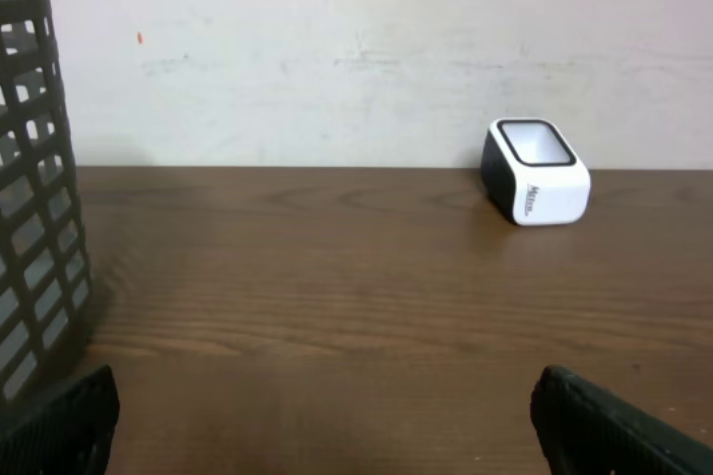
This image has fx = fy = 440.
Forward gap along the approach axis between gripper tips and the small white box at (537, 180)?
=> Something like 365 mm.
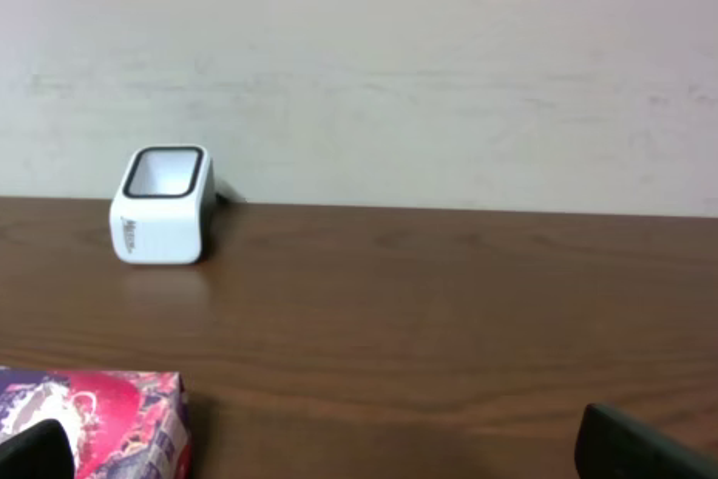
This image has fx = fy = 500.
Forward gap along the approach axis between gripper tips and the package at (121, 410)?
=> Something like 128 mm.
